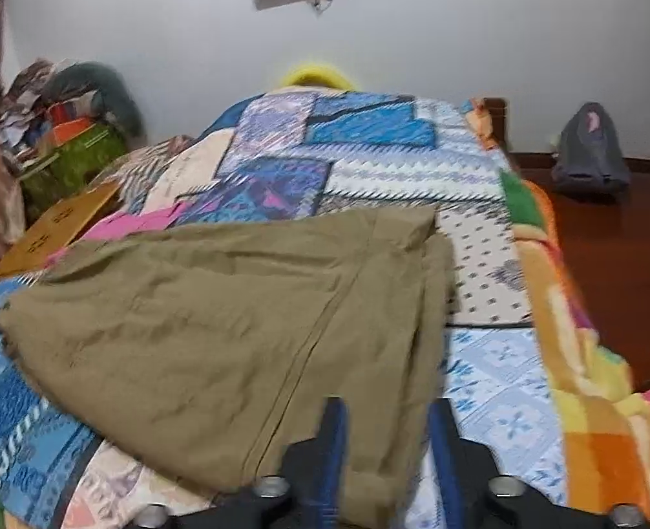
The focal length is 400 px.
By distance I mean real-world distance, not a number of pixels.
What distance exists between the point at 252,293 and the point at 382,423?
0.489 feet

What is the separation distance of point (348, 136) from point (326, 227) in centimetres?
29.1

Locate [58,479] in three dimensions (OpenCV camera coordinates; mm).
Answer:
(-152, 108, 159)

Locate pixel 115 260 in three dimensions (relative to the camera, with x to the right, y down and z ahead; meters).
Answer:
(-0.199, -0.009, 0.343)

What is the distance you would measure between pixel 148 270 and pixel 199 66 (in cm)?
168.3

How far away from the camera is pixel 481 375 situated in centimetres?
26.0

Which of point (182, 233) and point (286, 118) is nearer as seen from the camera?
point (182, 233)

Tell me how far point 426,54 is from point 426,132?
1.159m

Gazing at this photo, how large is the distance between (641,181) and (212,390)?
207.8 cm

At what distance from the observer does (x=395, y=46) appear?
1.501 m

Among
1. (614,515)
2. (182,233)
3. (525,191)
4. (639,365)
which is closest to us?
(614,515)

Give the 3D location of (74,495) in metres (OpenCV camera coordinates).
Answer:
(-0.139, 0.113, 0.154)

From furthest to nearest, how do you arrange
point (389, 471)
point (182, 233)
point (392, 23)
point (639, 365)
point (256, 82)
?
point (256, 82)
point (392, 23)
point (639, 365)
point (182, 233)
point (389, 471)

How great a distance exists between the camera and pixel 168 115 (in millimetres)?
1809

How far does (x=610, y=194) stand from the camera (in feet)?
4.505

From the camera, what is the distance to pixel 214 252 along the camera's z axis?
1.175 ft

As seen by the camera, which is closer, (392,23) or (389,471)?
(389,471)

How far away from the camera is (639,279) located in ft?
3.263

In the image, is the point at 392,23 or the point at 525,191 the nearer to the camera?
the point at 525,191

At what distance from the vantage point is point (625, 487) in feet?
0.515

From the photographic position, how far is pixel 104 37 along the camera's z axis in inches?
61.66

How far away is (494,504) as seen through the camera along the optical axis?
0.063 meters

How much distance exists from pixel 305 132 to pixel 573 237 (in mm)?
1014
